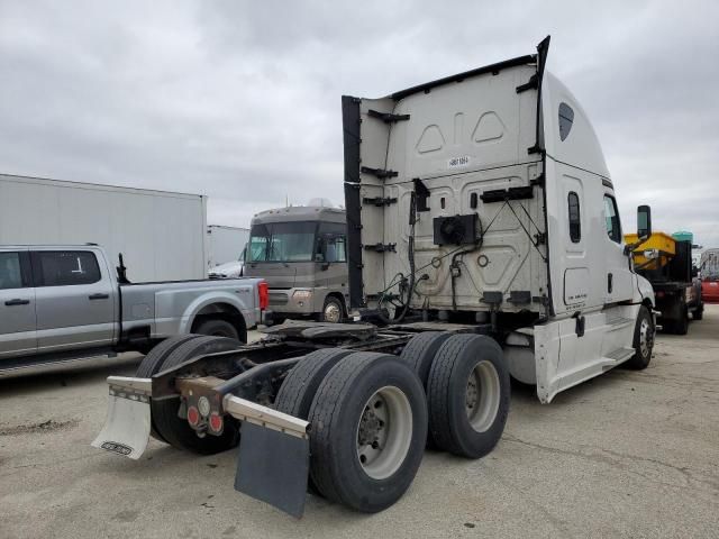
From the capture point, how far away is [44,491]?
3775 millimetres

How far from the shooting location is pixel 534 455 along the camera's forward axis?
4398 millimetres

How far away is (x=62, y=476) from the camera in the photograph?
13.2 ft

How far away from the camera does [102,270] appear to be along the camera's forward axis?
24.3 ft

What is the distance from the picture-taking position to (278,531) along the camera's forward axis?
3150 millimetres

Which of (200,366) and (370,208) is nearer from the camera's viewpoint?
(200,366)

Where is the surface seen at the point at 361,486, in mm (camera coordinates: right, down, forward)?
(10, 1270, 3156)

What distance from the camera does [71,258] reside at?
723cm

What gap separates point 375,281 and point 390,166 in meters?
1.43

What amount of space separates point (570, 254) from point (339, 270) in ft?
26.6

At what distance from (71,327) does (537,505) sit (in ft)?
20.0

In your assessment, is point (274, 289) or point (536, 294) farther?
point (274, 289)

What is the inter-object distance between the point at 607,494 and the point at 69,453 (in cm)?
420

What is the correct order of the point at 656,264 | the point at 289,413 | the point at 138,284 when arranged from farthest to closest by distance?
the point at 656,264 → the point at 138,284 → the point at 289,413

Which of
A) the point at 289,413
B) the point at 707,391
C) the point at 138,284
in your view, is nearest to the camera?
the point at 289,413

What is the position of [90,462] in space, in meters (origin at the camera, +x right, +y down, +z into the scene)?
(-2.15, 1.54, 4.31)

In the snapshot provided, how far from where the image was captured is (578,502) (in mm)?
3500

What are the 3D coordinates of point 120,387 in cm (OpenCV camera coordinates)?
(-172, 85, 390)

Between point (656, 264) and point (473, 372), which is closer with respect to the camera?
point (473, 372)

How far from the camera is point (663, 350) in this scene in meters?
9.91

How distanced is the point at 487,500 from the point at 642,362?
537cm

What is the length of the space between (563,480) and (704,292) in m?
17.6

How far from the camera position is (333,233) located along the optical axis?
13.4 meters
